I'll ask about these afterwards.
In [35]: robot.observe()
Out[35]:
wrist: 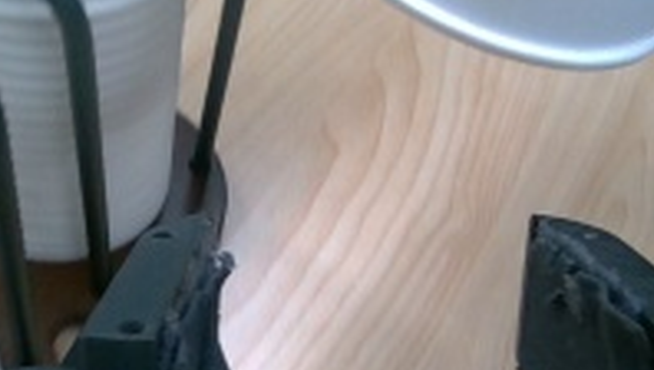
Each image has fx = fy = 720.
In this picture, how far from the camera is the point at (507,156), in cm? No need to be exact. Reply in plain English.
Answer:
The camera sees the point at (507,156) at a depth of 33 centimetres.
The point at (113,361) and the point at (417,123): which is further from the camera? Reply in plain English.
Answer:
Comparing the point at (113,361) with the point at (417,123), the object at greater depth is the point at (417,123).
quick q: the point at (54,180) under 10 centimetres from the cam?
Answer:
No.
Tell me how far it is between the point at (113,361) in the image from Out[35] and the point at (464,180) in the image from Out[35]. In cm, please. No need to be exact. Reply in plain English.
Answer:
The straight-line distance between the point at (113,361) in the image from Out[35] and the point at (464,180) in the image from Out[35] is 26 centimetres.
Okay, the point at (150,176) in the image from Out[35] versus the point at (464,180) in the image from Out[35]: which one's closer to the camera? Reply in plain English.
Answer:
Comparing the point at (150,176) in the image from Out[35] with the point at (464,180) in the image from Out[35], the nearer to the camera is the point at (150,176) in the image from Out[35].
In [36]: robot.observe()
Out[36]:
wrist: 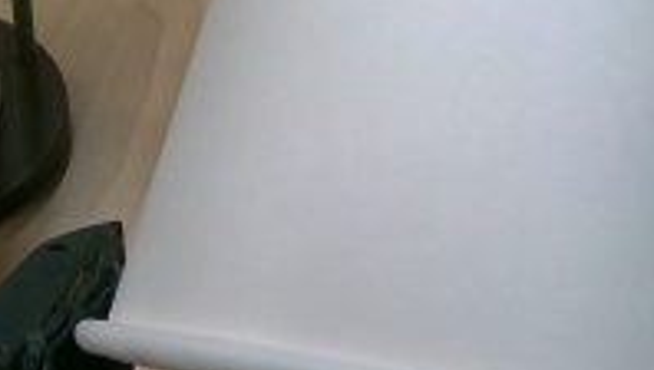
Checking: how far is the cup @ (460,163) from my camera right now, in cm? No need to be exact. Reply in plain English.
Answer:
The estimated depth of the cup @ (460,163) from the camera is 6 centimetres.
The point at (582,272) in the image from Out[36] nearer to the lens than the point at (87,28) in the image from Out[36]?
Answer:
Yes.
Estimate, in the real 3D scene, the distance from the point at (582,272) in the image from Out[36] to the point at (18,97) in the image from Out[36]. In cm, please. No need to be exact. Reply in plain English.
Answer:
distance from the point at (582,272) in the image from Out[36] to the point at (18,97) in the image from Out[36] is roughly 23 centimetres
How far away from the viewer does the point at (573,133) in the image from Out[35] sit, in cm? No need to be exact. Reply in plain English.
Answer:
The range from the camera to the point at (573,133) in the image from Out[35] is 36 centimetres.
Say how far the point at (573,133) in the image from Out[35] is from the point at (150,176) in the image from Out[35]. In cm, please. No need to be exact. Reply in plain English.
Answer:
In the real scene, the point at (573,133) in the image from Out[35] and the point at (150,176) in the image from Out[35] are separated by 22 centimetres, point to point.
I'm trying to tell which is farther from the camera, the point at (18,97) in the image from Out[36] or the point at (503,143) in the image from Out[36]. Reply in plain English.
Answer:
Of the point at (18,97) in the image from Out[36] and the point at (503,143) in the image from Out[36], the more distant from the viewpoint is the point at (18,97) in the image from Out[36].
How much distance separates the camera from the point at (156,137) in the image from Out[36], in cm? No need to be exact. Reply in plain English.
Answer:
The point at (156,137) in the image from Out[36] appears at a camera distance of 27 centimetres.
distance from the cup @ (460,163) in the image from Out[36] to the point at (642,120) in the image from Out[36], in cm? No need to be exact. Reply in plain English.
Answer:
From the cup @ (460,163) in the image from Out[36] to the point at (642,120) in the image from Out[36] it is 2 centimetres.
